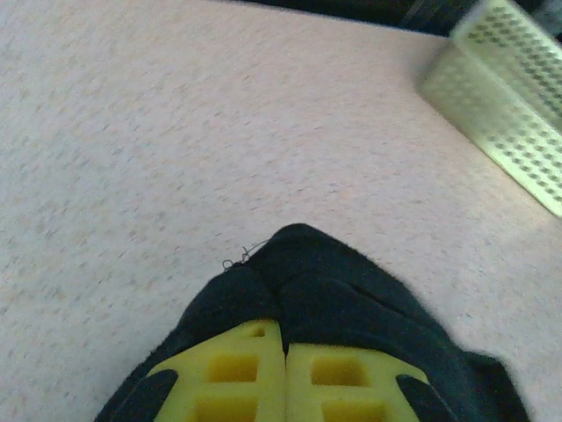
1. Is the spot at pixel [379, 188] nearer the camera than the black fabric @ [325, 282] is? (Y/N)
N
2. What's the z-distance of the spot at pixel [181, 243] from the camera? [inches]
Somewhere near 10.7 inches.
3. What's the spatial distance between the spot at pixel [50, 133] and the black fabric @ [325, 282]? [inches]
~10.9 inches
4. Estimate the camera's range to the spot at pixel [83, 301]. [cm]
Roughly 23.1 centimeters from the viewpoint.
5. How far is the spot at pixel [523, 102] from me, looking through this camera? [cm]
The spot at pixel [523, 102] sits about 39.7 centimeters away.
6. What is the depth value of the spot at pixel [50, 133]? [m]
That's 0.269 meters.
